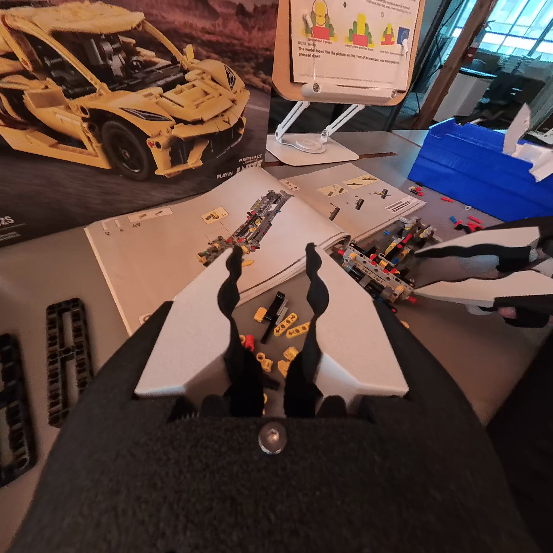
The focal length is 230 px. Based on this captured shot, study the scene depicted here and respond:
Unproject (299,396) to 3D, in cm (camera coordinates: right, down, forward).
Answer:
(1.9, 9.5, 18.4)

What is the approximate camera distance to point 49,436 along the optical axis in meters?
0.150

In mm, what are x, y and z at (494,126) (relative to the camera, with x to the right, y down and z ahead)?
(3886, -2677, 4127)

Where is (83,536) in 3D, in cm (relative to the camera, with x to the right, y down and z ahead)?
(-3.1, 4.2, 3.8)

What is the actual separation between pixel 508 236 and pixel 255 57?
359mm

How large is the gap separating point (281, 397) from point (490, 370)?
21.6 centimetres

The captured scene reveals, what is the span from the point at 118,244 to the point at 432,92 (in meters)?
4.862

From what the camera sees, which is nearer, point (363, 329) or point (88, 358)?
point (363, 329)

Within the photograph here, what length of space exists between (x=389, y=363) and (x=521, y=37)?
762.2cm

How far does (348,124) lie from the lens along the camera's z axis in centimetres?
326.1

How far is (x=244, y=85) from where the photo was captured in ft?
1.016

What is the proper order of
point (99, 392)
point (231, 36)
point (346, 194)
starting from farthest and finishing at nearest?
point (346, 194)
point (231, 36)
point (99, 392)

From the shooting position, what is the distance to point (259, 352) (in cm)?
21.0

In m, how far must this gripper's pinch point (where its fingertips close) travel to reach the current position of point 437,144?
0.515

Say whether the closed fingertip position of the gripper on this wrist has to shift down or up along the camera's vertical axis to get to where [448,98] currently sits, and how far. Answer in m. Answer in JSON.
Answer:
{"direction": "up", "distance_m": 3.023}

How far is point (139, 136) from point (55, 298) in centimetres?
19.2

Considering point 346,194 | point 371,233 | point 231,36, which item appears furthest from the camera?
point 346,194

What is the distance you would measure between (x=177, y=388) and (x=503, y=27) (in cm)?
765.4

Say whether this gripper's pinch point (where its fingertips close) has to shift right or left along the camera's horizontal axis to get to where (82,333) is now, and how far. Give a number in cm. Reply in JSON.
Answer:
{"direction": "left", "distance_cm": 15.8}

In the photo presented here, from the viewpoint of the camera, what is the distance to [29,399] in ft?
0.530

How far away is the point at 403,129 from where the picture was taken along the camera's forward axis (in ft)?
11.959

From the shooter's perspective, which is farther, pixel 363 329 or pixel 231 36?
pixel 231 36

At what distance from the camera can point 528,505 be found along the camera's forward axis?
145 mm

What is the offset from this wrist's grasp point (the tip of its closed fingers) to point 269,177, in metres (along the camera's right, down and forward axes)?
(-0.011, -0.140, 0.209)

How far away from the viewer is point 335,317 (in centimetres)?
8.6

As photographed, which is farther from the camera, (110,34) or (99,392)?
(110,34)

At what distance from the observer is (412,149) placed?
703mm
